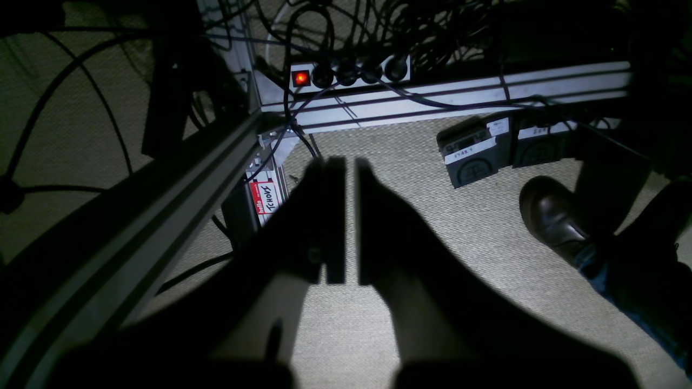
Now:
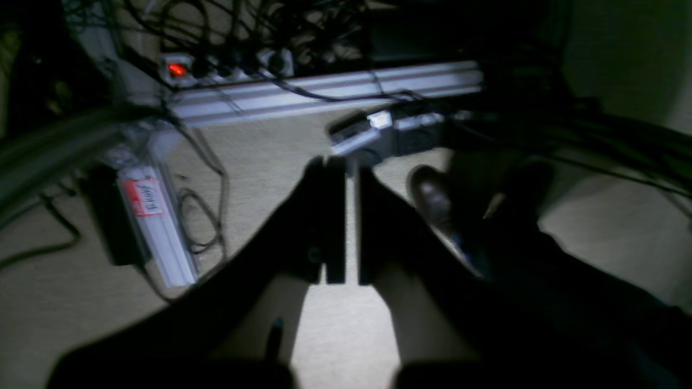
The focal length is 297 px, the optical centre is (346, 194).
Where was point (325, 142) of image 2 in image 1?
[436, 150]
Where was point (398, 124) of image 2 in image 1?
[518, 133]
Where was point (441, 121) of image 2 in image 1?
[574, 130]
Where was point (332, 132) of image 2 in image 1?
[442, 139]
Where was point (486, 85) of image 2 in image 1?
[639, 87]
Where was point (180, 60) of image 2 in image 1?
[303, 68]
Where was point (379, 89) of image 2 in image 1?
[506, 95]
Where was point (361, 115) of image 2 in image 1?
[479, 122]
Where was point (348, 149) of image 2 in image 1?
[461, 158]
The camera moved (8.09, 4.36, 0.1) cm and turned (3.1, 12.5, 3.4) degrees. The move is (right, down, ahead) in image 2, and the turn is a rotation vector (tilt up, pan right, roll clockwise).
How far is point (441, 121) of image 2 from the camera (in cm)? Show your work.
Same point in image 1: (574, 130)
Lens distortion: small
Without the rotation = (574, 130) rotated by (-3.1, -12.5, -3.4) degrees = (480, 144)
Disparity in x = 480 − 441 = 39 px
Pixels from centre = 480 − 346 = 134 px
Depth = (focal length × move right − pixels from centre × move ahead) / disparity = (297 × 8.09 − 134 × 0.1) / 39 = (2402.73 − 13.4) / 39 = 2389.33 / 39 = 61.3 cm
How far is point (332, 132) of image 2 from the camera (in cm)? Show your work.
Same point in image 1: (442, 139)
Lens distortion: small
Without the rotation = (442, 139) rotated by (-3.1, -12.5, -3.4) degrees = (371, 154)
Disparity in x = 371 − 332 = 39 px
Pixels from centre = 371 − 346 = 25 px
Depth = (focal length × move right − pixels from centre × move ahead) / disparity = (297 × 8.09 − 25 × 0.1) / 39 = (2402.73 − 2.5) / 39 = 2400.23 / 39 = 61.5 cm
